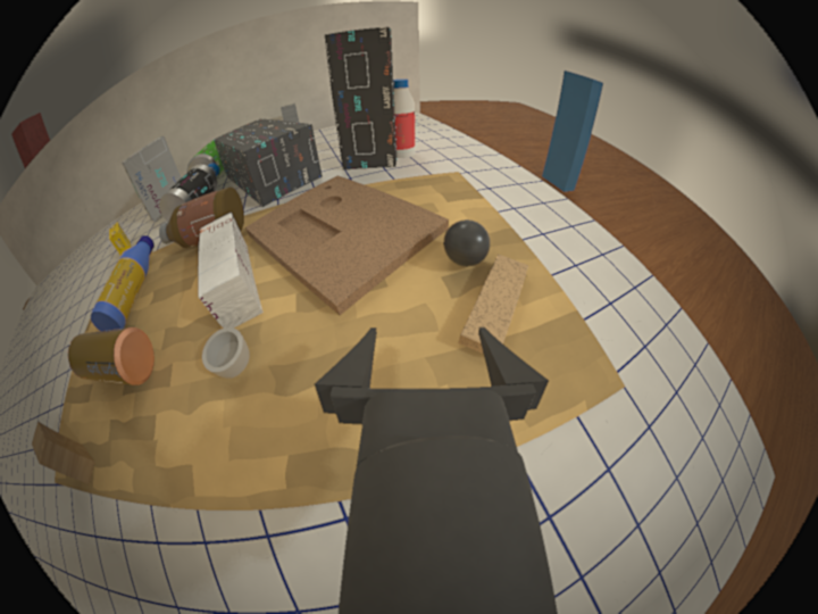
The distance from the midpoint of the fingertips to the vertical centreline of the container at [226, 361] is 0.159 meters.
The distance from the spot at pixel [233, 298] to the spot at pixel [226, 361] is 0.051 meters.
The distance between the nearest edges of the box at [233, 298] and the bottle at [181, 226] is 0.022 meters.
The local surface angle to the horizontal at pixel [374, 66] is 90°.
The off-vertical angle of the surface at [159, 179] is 0°.
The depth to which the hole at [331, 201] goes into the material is 0.006 meters.
